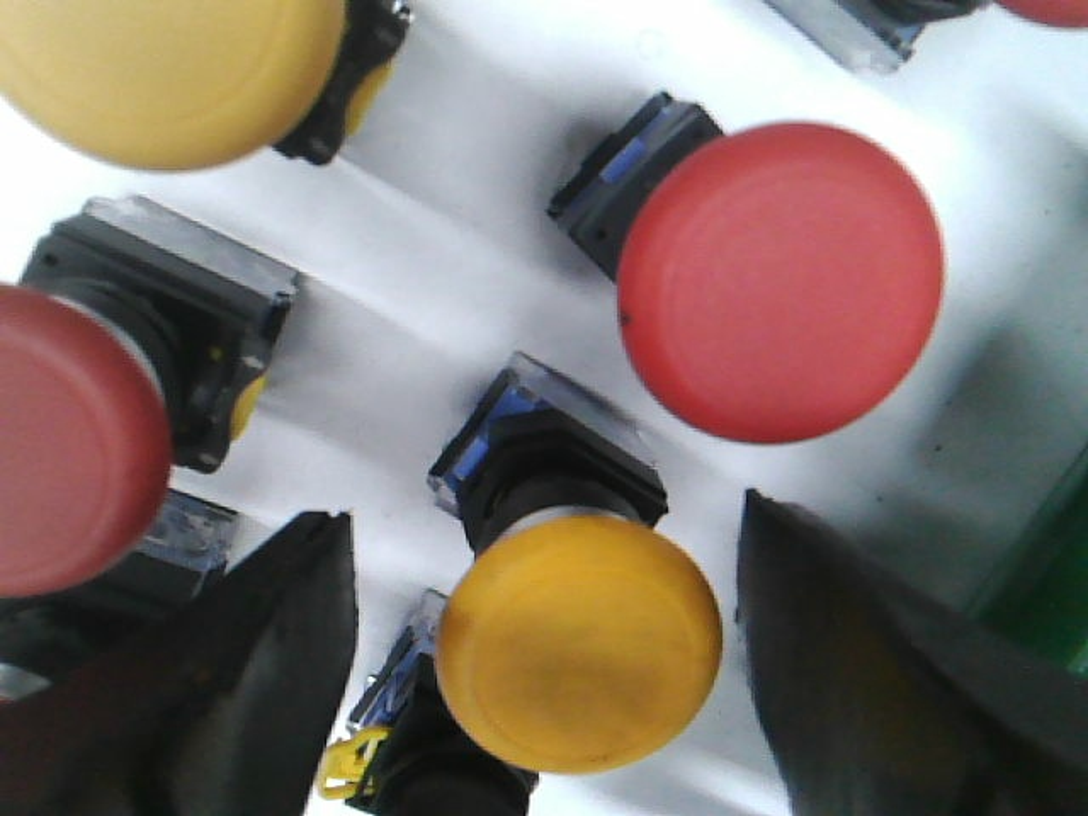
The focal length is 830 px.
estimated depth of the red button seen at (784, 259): 4 in
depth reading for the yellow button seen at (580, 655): 4 in
